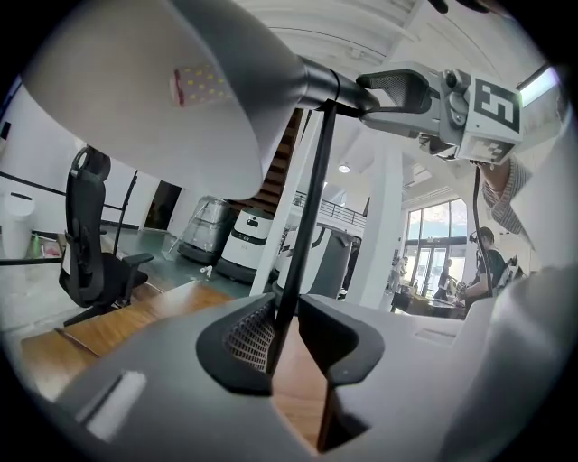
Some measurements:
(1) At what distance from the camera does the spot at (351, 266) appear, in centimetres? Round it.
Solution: ~183 cm
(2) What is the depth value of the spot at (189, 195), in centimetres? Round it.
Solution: ~312 cm
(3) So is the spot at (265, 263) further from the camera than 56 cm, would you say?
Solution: yes
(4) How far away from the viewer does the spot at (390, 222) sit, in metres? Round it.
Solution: ~1.03 m
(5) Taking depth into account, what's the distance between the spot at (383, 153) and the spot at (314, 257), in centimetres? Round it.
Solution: ~134 cm
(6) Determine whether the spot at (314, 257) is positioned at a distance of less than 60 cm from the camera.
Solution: no
